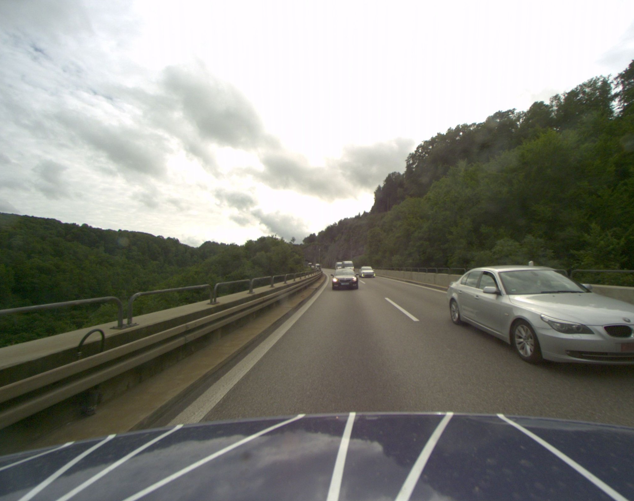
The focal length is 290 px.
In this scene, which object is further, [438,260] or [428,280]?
[438,260]

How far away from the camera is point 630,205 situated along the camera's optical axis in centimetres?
1918

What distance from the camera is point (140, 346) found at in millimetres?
3912

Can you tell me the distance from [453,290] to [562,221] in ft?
78.4

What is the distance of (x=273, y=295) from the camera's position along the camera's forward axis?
33.5ft

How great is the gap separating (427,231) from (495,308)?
3189cm

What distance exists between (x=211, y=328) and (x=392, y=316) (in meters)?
5.70

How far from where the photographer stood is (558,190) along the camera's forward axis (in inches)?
886

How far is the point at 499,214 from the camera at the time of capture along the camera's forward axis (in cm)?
2800

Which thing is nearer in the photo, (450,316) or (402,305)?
(450,316)

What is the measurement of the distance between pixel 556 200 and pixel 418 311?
25.6m

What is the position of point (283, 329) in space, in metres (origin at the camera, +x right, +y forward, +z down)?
(-0.88, 8.07, 2.21)

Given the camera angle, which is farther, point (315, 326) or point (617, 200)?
point (617, 200)

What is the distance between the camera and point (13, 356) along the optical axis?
79.7 metres

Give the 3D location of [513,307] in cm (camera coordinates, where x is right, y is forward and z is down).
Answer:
(372, 494, 108)

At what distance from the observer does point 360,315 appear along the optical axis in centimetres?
941

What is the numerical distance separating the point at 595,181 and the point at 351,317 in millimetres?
27328

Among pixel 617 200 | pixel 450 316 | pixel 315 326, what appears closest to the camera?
pixel 450 316

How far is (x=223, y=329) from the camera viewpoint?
5942mm

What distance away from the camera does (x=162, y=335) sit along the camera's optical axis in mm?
4350

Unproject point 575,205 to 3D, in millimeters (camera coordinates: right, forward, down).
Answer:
(23057, 23122, -4065)

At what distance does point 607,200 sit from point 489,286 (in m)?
19.6

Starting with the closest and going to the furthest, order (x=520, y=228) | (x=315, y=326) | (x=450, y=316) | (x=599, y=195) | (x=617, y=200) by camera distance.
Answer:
(x=450, y=316), (x=315, y=326), (x=617, y=200), (x=599, y=195), (x=520, y=228)
